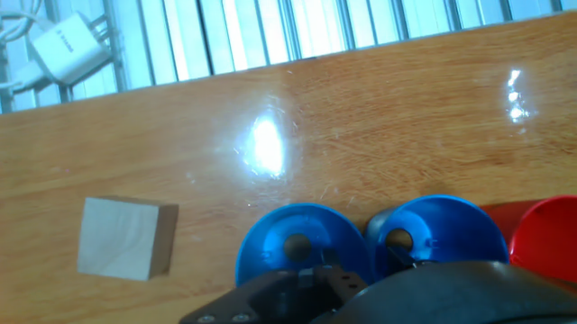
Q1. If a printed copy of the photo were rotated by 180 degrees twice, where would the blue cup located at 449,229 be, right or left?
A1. right

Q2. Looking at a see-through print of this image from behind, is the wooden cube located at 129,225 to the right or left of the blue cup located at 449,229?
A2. right

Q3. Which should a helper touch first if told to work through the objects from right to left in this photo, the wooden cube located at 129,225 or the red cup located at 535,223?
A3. the red cup

